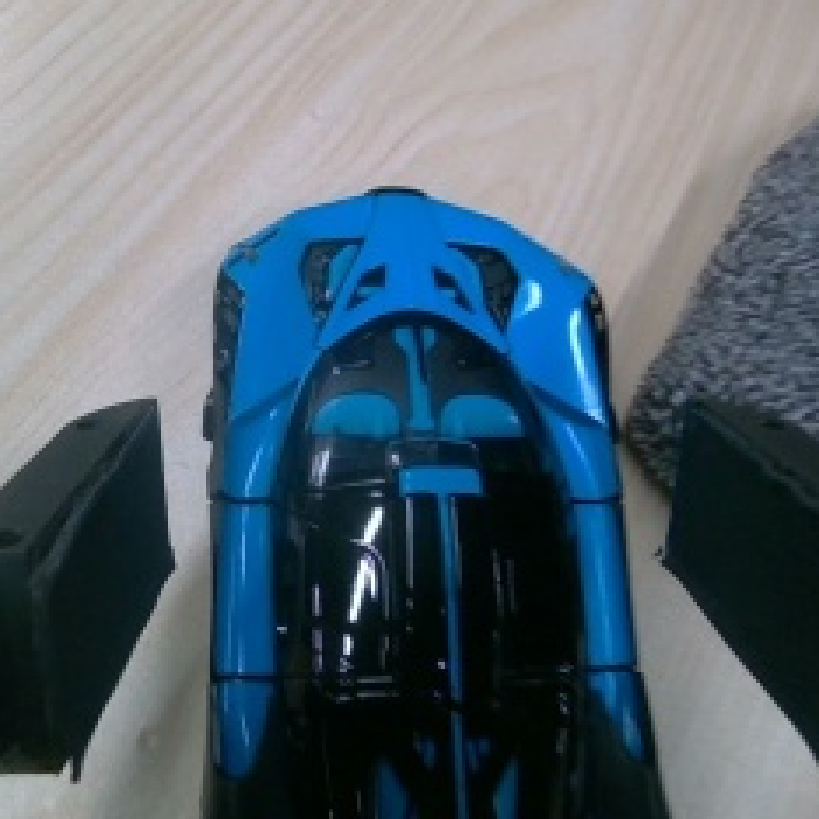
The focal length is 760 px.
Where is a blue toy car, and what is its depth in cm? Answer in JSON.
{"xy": [428, 680], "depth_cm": 8.6}
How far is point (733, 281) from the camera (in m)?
0.14
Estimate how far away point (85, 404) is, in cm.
14.0
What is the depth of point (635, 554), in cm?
14.0
